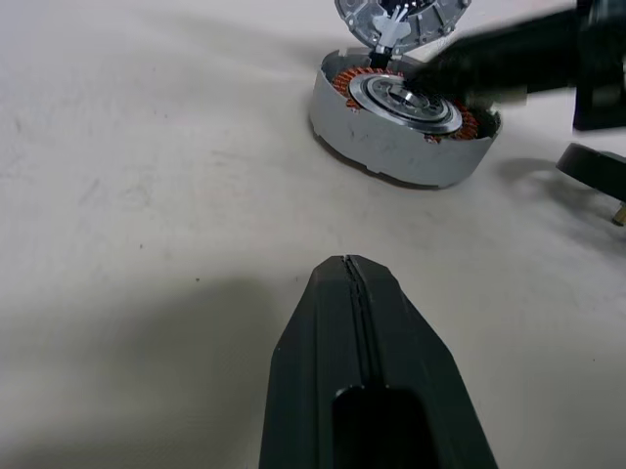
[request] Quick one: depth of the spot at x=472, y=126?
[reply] 19.3 centimeters
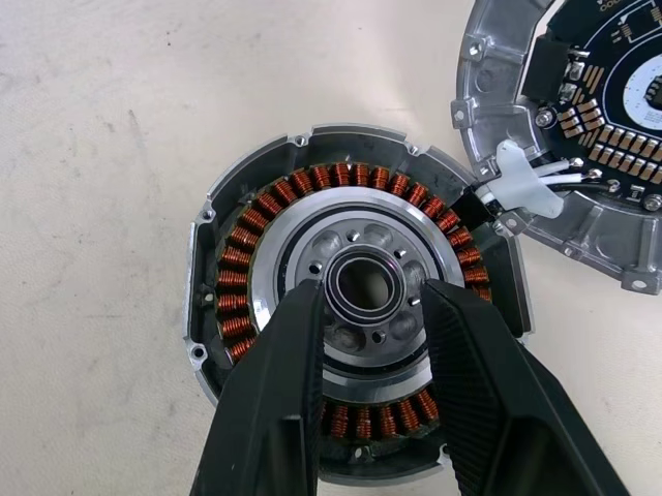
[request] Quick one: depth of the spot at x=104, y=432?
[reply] 10.8 centimeters
